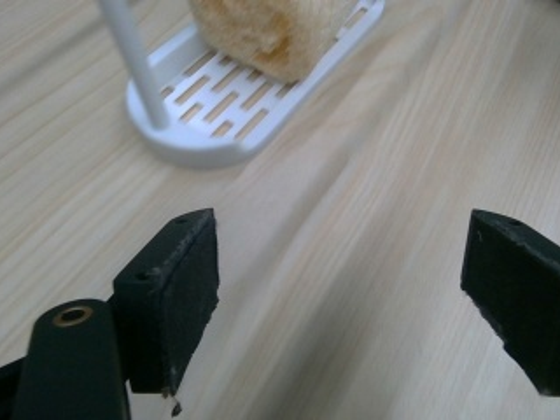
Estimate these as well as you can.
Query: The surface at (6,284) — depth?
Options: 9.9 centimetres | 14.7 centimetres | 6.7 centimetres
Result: 14.7 centimetres
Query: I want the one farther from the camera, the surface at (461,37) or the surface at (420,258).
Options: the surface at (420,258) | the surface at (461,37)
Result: the surface at (461,37)
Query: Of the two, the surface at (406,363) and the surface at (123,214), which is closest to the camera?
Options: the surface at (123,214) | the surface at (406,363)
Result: the surface at (406,363)
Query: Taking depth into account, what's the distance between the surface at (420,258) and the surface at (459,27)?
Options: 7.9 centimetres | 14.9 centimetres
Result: 14.9 centimetres
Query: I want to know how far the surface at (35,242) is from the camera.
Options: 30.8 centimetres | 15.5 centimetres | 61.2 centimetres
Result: 15.5 centimetres
